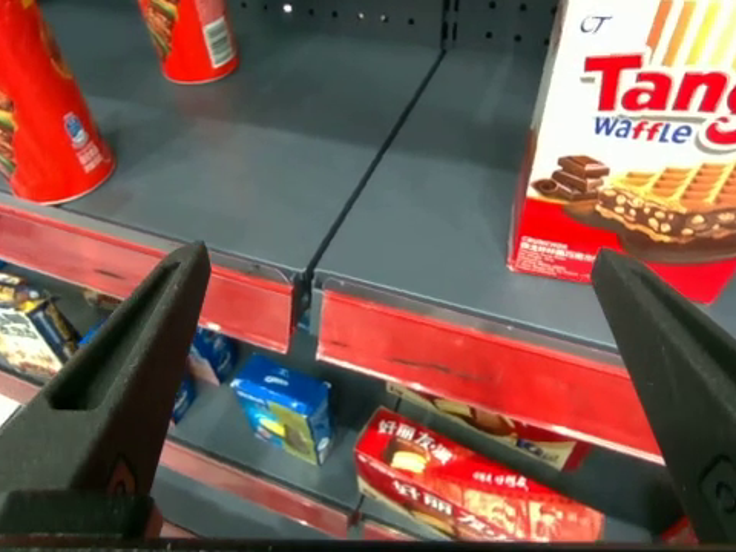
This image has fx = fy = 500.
Q1. Pixel (108,183) is how far from the camera?
1. 718 millimeters
2. 343 millimeters
3. 497 millimeters
4. 1038 millimeters
A1. 2

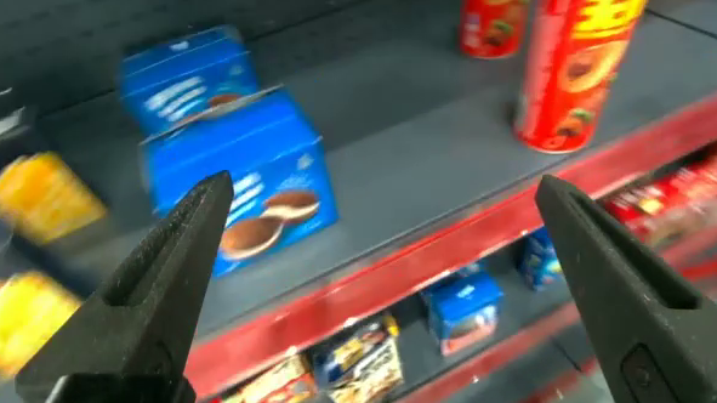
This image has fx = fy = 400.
Q2. Pixel (649,233) is how far from the camera?
1. 702 millimeters
2. 333 millimeters
A2. 1

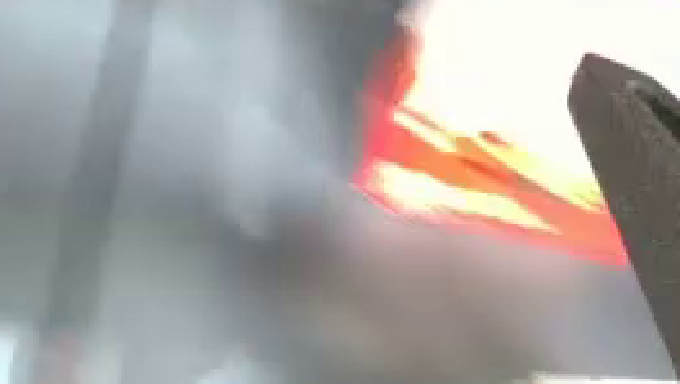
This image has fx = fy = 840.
Q3. Pixel (269,251) is how far from the camera?
1. 653 millimeters
2. 348 millimeters
A3. 2

